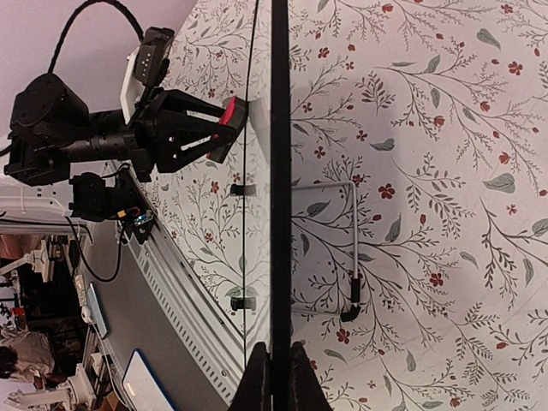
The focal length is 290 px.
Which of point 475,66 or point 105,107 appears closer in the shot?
point 475,66

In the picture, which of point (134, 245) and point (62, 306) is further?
point (62, 306)

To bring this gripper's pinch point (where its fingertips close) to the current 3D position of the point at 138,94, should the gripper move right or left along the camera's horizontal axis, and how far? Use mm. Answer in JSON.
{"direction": "left", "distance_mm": 136}

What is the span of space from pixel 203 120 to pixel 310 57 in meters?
0.182

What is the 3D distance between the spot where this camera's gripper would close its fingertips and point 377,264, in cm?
22.3

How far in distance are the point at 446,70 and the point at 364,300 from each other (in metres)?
0.264

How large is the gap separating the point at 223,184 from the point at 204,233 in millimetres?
84

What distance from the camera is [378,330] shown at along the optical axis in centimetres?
28.1

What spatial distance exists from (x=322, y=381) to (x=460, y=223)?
9.59 inches

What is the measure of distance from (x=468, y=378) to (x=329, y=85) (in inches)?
14.53

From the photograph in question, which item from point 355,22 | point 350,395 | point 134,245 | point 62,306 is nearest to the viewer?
point 350,395

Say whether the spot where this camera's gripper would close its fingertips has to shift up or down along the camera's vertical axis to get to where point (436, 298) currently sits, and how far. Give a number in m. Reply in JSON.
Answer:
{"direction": "down", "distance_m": 0.041}

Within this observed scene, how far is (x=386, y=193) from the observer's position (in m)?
0.289

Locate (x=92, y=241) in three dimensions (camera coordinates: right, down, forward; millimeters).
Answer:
(-537, 109, 740)

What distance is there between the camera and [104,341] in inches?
27.08

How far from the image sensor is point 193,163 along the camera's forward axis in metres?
0.471

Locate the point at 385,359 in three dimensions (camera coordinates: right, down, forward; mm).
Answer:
(120, 169, 272)

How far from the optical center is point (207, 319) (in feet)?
1.410

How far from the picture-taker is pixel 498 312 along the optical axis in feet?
0.691

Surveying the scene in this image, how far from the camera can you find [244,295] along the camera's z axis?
0.384m

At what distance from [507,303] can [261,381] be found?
0.879ft

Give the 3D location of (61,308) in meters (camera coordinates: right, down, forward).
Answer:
(-2.790, 1.361, 2.922)

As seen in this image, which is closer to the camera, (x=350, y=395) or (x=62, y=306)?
(x=350, y=395)

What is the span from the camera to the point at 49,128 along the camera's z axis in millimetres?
209

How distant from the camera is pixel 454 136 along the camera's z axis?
25.0 cm

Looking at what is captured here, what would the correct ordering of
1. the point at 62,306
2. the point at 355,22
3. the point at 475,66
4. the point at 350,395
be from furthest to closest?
the point at 62,306 → the point at 355,22 → the point at 350,395 → the point at 475,66

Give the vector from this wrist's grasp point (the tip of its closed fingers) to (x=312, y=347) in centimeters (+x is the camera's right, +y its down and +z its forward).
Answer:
(4.3, 12.1, 23.1)
